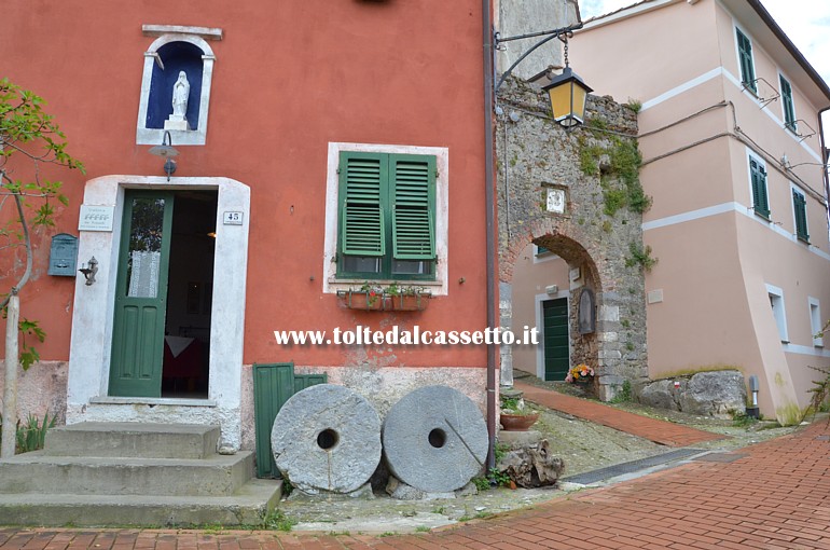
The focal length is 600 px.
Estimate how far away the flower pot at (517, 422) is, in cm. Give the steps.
Endpoints: (499, 420), (537, 419)
True size ≈ 38.0 cm
Apparent size = sqrt((537 - 499)^2 + (420 - 419)^2) = 38 px
Depth = focal length * true size / apparent size = 600 * 38.0 / 38 = 600.0 cm
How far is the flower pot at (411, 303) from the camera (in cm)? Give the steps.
Endpoints: (387, 302), (429, 302)
True size ≈ 38.5 cm
Apparent size = 429 - 387 = 42 px
Depth = focal length * true size / apparent size = 600 * 38.5 / 42 = 550.0 cm
